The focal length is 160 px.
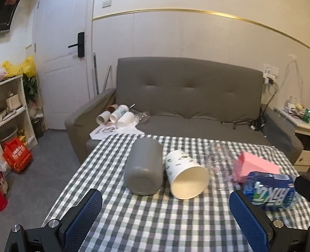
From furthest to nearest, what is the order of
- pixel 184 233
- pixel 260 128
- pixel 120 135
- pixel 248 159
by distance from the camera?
pixel 260 128
pixel 120 135
pixel 248 159
pixel 184 233

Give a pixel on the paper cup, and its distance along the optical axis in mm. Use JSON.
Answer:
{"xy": [185, 172], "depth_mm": 250}

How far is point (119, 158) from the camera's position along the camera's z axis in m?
0.370

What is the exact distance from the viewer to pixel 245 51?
3.269 feet

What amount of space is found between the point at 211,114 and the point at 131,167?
988 millimetres

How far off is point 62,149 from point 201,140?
137.6 cm

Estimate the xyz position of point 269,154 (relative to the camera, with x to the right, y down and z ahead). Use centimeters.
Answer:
(34.3, 7.2, 36.9)

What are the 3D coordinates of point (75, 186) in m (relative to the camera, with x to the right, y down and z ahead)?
(-0.167, 0.120, 0.276)

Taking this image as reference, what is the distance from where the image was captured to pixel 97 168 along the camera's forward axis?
33.1cm

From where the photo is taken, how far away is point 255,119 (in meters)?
1.044

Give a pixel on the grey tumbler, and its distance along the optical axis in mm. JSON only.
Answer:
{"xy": [142, 168], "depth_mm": 247}

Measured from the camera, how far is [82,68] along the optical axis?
4.336ft

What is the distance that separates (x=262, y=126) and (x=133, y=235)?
116.5cm

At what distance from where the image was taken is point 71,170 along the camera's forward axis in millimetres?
1056

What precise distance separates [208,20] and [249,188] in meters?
1.231

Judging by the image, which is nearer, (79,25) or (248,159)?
(248,159)

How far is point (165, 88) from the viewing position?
3.736ft

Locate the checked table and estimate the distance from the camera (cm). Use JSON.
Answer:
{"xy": [160, 239], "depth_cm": 18.4}

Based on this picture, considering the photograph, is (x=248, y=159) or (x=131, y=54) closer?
(x=248, y=159)

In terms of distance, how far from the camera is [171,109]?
116.2 centimetres
